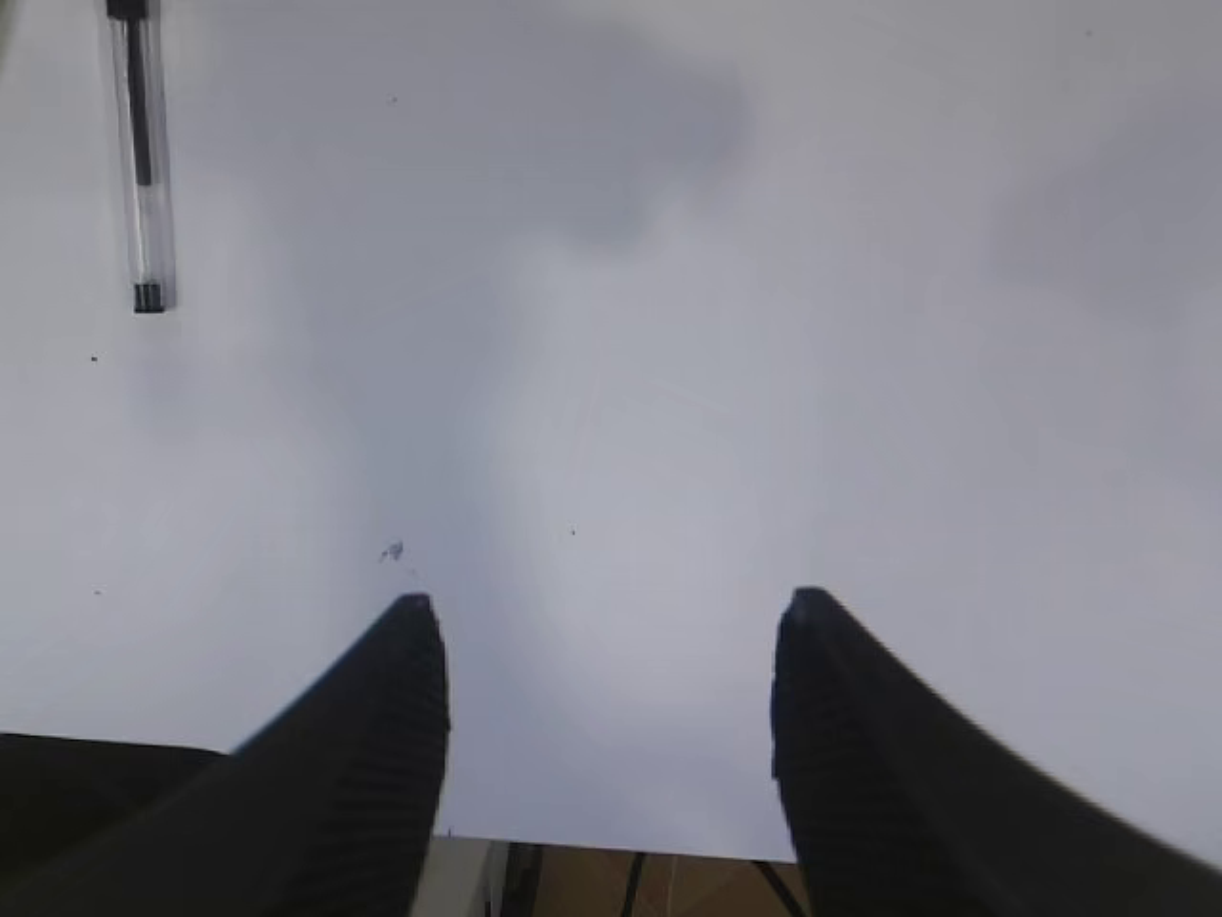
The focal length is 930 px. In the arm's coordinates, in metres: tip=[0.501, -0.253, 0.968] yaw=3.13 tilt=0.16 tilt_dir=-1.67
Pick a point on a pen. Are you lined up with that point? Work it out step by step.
Pen: pixel (142, 115)
Where the gripper would land: (587, 357)
Offset right in the image ≈ -0.129 m
Offset up in the image ≈ 0.070 m
Image right, in the arm's axes = (cos(yaw), sin(yaw)) = (cos(3.13), sin(3.13)) = (-1.000, 0.012)
Image up, in the arm's axes = (-sin(yaw), cos(yaw)) = (-0.012, -1.000)
Move = offset right * image right + offset up * image up = -0.129 * (-1.000, 0.012) + 0.070 * (-0.012, -1.000) = (0.128, -0.072) m
Target = tip + move = (0.501, -0.253) + (0.128, -0.072) = (0.629, -0.325) m
Distance to move = sqrt(0.128^2 + (-0.072)^2) = 0.147 m
Lined up (within 0.02 m)? 0.147 >= 0.02, so no
